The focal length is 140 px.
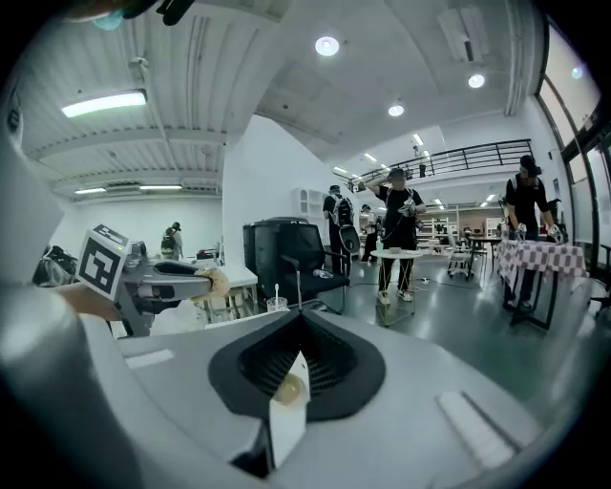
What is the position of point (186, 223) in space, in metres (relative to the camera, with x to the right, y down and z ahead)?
(-3.923, -0.514, 4.144)

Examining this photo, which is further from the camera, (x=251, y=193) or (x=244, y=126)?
(x=251, y=193)

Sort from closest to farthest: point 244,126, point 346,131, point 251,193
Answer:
point 244,126 < point 251,193 < point 346,131

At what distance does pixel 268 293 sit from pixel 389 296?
5.388 ft

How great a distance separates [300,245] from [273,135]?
9.595ft

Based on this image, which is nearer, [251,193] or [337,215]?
[337,215]

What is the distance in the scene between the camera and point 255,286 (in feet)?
4.139

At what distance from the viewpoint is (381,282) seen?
1.689m

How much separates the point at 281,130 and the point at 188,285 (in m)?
4.038

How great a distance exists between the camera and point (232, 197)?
6.376ft

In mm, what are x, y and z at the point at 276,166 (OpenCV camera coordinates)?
(-556, -1604, 2966)

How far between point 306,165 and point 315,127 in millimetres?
3856

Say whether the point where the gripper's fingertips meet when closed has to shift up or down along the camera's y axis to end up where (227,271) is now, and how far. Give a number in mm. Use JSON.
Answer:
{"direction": "down", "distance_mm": 302}

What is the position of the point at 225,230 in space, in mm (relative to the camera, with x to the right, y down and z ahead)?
(-1062, -118, 1881)

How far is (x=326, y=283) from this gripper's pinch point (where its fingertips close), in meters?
1.216

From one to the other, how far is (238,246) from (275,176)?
181.4 cm

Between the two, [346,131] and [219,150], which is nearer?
[219,150]

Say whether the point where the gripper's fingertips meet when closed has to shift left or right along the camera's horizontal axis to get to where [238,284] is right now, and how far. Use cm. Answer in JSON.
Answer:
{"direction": "left", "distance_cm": 54.0}

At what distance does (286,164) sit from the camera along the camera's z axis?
3.134m

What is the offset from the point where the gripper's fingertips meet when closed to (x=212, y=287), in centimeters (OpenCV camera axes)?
(-13.4, 2.3, 9.4)

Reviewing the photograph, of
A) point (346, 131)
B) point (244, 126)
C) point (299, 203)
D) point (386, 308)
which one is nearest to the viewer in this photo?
point (386, 308)

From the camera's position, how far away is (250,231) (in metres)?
2.059

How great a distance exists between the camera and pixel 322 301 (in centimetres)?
181.5

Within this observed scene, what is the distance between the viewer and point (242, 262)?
1954 millimetres

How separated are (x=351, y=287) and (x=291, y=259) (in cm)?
149.2

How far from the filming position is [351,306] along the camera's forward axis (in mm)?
1668

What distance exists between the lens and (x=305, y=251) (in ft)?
5.422
